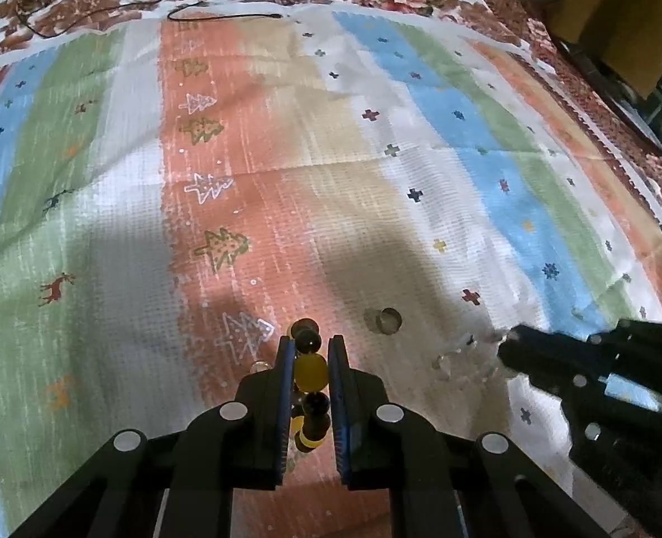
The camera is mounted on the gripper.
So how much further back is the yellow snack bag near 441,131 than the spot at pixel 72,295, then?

not visible

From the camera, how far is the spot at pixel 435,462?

0.062 meters

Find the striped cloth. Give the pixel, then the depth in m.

248,164, 0.298 meters

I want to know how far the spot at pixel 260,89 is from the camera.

0.357 meters

